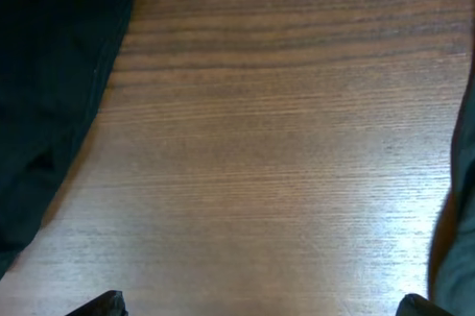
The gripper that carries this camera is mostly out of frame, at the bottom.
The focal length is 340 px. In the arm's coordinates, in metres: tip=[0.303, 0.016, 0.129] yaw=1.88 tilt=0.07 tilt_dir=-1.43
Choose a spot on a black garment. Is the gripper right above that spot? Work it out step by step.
Black garment: at (24, 52)
Spot straight below the gripper: (277, 153)
Gap right in the picture ~ -0.158 m
Gap up in the picture ~ 0.062 m
Picture right, in the arm's axes = (cos(yaw), sin(yaw)) = (cos(1.88), sin(1.88)) = (-0.304, 0.953)
Picture up, in the arm's axes = (-sin(yaw), cos(yaw)) = (-0.953, -0.304)
Move = gap right * picture right + gap up * picture up = -0.158 * (-0.304, 0.953) + 0.062 * (-0.953, -0.304) = (-0.011, -0.169) m
New position = tip + move = (0.303, 0.016) + (-0.011, -0.169) = (0.292, -0.153) m
Distance to move = sqrt((-0.011)**2 + (-0.169)**2) = 0.169 m
Lined up (within 0.02 m)? 0.169 >= 0.02, so no
